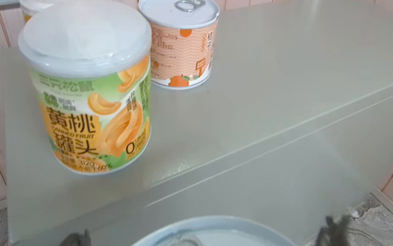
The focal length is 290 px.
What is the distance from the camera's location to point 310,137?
0.924 feet

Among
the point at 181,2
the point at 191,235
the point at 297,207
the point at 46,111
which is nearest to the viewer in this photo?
the point at 191,235

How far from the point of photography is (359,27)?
396 millimetres

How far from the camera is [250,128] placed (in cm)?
24.9

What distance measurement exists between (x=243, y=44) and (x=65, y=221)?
249 mm

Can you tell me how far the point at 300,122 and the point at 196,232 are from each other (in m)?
0.178

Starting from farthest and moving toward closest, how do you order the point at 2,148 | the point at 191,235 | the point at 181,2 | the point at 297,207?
the point at 2,148 > the point at 297,207 > the point at 181,2 > the point at 191,235

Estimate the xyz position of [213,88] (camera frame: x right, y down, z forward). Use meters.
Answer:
(0.016, -0.032, 0.282)

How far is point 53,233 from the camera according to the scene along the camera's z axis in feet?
0.602

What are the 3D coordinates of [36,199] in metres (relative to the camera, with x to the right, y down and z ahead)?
(-0.100, 0.043, 0.193)

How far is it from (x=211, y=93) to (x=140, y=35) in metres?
0.120

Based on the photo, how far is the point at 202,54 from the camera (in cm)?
25.9

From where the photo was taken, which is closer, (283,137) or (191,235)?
(191,235)

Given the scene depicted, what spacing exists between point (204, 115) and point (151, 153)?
2.29 inches

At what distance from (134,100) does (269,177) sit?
160mm

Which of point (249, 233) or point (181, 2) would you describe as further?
point (181, 2)

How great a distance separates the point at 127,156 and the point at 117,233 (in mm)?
48

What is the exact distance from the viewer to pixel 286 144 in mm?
266

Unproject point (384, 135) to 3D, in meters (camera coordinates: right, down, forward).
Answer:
(0.263, 0.015, 0.415)

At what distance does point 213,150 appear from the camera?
9.08 inches

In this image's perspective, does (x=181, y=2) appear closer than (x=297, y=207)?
Yes

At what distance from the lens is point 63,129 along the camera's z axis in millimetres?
178

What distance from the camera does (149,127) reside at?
219 millimetres
